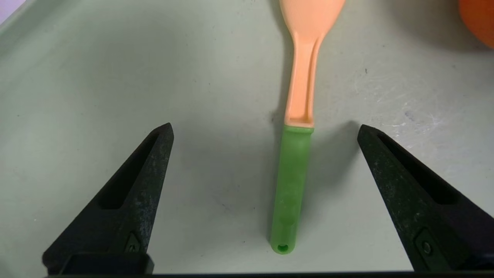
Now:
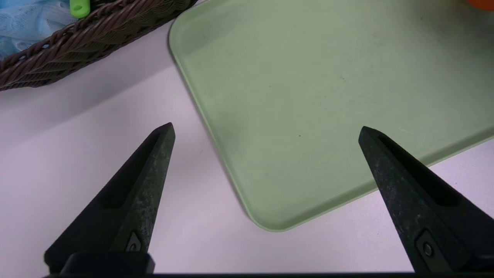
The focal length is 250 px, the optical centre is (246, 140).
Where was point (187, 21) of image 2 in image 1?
out of view
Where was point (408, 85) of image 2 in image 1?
[347, 207]
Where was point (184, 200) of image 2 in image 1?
out of view
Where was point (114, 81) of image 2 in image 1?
out of view
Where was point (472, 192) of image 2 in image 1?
out of view
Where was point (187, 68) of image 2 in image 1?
out of view
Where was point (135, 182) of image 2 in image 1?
on the gripper
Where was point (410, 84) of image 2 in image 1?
[350, 205]
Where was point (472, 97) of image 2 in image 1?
hidden
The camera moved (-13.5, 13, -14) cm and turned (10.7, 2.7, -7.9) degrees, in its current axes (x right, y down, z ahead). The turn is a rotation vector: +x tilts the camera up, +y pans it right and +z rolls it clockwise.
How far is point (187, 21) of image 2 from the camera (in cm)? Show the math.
In image 1: out of view, so can't triangulate
Depth ≈ 28.4 cm
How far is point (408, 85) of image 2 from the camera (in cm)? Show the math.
In image 1: (347, 207)
Lens distortion: small
Corrected for the turn = (347, 207) rotated by (-10.7, -2.7, 7.9) degrees = (327, 272)
Disparity in y = 272 − 85 = 187 px
Pixels from centre = 272 − 140 = 132 px
Depth = (focal length × move down − pixels from centre × move ahead) / disparity = (250 × 13 − 132 × (-14)) / 187 = (3250 − (-1848)) / 187 = 5098 / 187 = 27.3 cm
